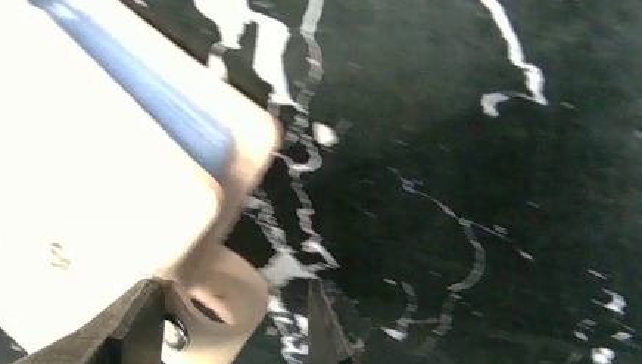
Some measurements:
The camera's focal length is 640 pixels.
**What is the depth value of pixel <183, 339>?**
155 mm

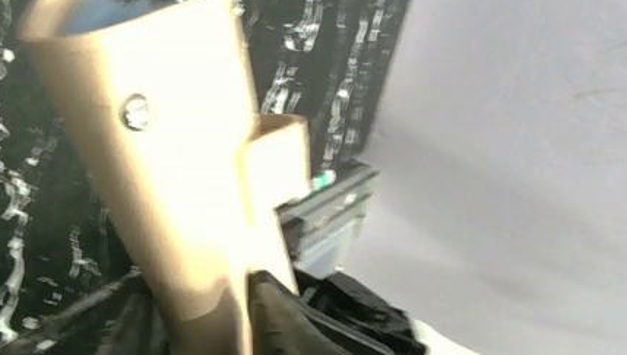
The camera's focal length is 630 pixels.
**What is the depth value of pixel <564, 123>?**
673 mm

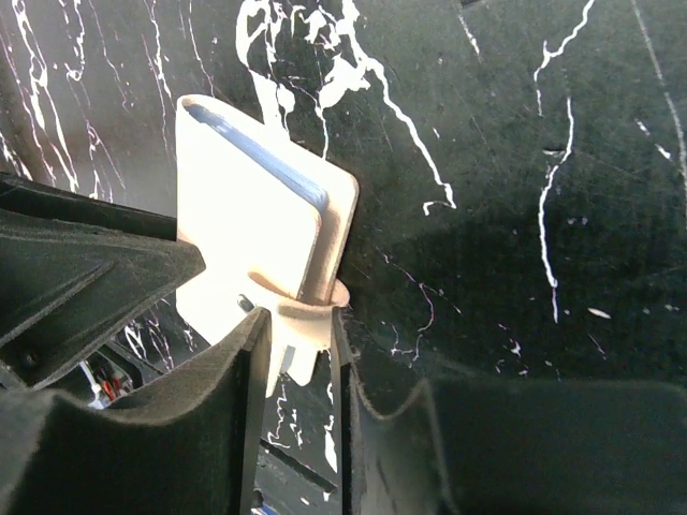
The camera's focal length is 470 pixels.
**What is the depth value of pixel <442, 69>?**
112 mm

